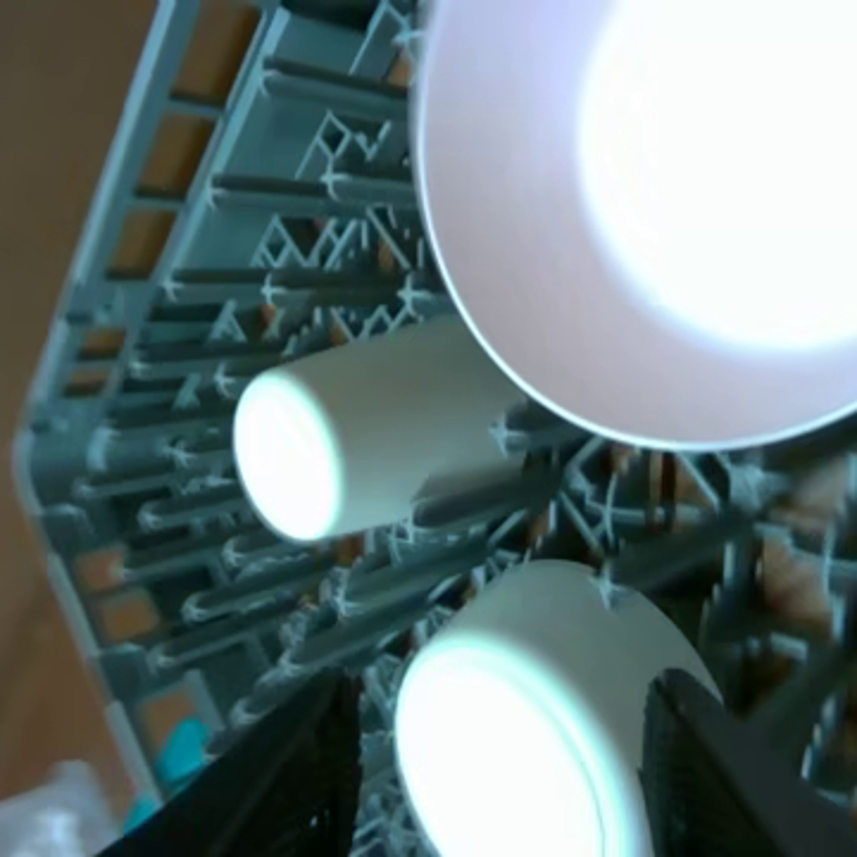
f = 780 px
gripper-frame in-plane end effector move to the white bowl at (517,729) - right by 0.2 in / down by 4.1 in
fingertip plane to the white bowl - 3.8 in
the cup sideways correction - left by 1.7 in
